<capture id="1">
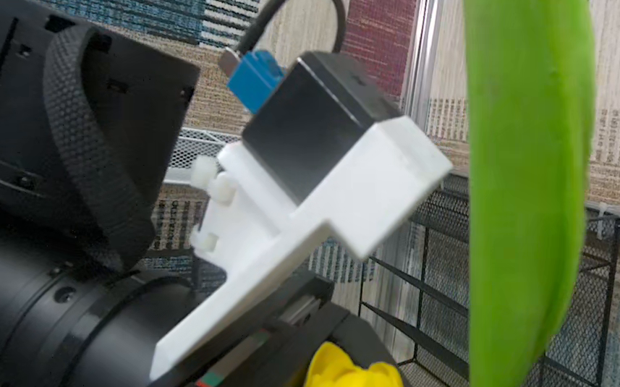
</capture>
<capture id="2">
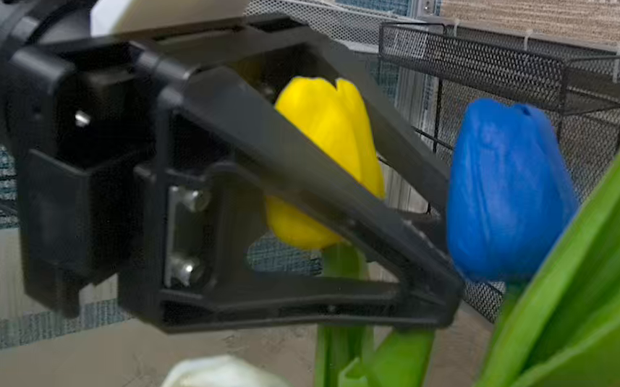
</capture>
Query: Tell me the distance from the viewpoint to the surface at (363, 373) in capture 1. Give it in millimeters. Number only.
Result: 142
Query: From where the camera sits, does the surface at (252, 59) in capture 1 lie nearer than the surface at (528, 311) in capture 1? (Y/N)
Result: N
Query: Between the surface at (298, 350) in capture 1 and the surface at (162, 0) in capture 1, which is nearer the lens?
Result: surface at (298, 350) in capture 1
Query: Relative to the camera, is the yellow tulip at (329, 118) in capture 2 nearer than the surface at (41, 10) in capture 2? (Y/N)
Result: Y
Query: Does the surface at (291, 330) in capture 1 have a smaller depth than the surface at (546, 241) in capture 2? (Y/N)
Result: N
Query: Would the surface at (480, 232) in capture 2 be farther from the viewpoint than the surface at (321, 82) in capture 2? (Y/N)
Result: N
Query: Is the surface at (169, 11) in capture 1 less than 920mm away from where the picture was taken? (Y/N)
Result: Y
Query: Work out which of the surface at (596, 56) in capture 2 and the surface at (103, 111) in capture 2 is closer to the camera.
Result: surface at (103, 111) in capture 2
